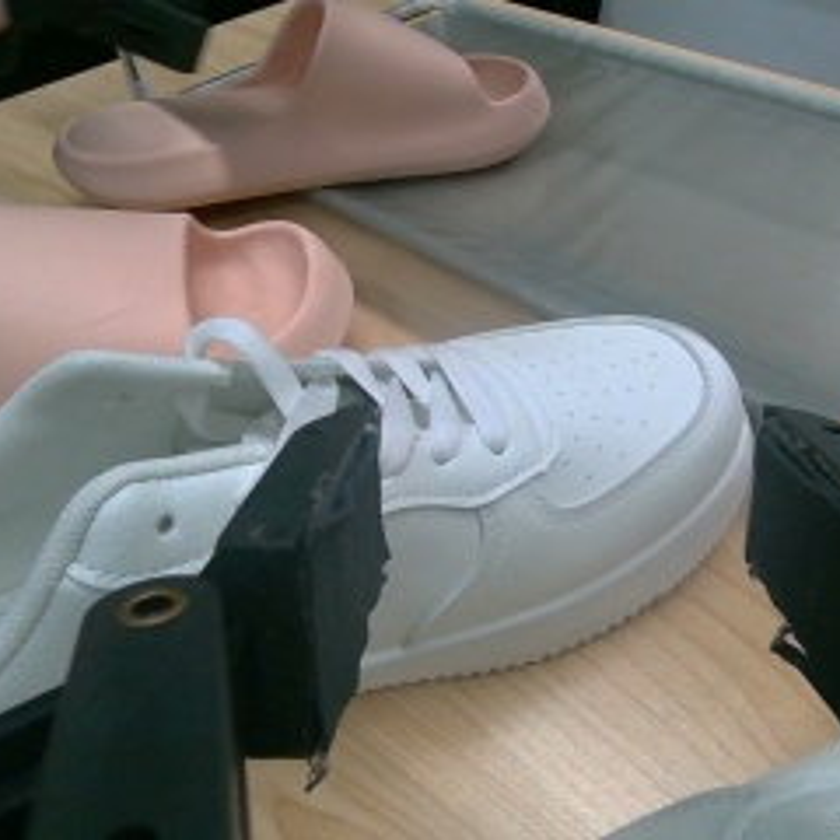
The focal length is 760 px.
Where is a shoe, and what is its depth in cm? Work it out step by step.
Pixel: (362, 106)
Edge pixels: (67, 128), (525, 66)
Size in pixels = √((525 − 67)² + (128 − 66)²) = 462 px
Actual size ≈ 23.7 cm
Distance from the camera = focal length × actual size ÷ size in pixels = 760 × 23.7 ÷ 462 = 39.0 cm
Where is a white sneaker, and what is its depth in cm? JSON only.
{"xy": [568, 435], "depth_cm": 20.1}
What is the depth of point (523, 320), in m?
0.333
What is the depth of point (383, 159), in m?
0.388
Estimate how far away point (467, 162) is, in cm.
41.2
